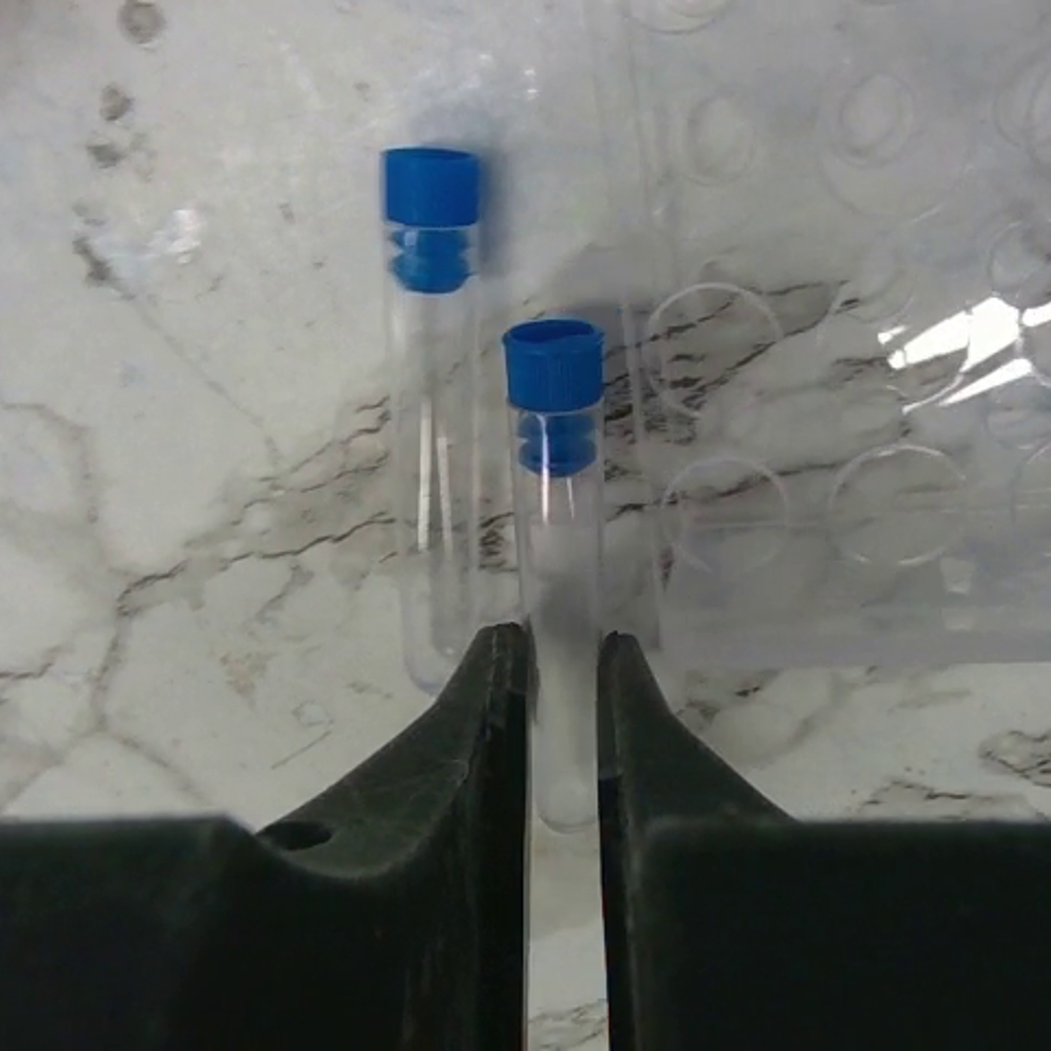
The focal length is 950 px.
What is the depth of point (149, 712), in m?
0.180
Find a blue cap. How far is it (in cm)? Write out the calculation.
Pixel: (432, 176)
Opposite edges: (384, 187), (480, 187)
Size in pixels = 480 − 384 = 96 px
Real size ≈ 1.2 cm
Distance = focal length × real size ÷ size in pixels = 950 × 1.2 ÷ 96 = 11.9 cm
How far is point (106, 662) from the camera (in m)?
0.176
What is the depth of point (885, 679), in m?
0.153
